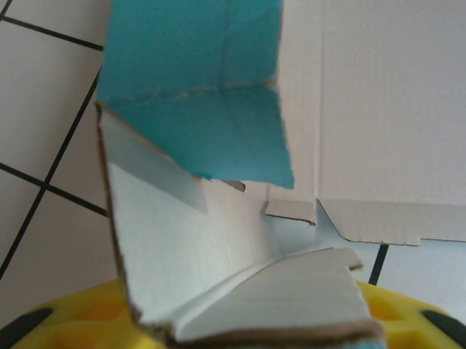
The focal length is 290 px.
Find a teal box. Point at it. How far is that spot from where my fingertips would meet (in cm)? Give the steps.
Where the fingertips would meet: at (235, 280), depth ≈ 9.4 cm
Teal box: at (188, 73), depth ≈ 4.8 cm
Forward = object depth − fingertip depth = 4.8 − 9.4 = -4.6 cm
Right of the fingertips ≈ -0.9 cm
Down from the fingertips ≈ -5.1 cm
Straight-line distance = √(forward² + right² + down²) = √((-4.6)² + (-0.9)² + (-5.1)²) = 6.9 cm
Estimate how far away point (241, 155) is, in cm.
6.7
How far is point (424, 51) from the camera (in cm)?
16.5
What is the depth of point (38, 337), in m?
0.055
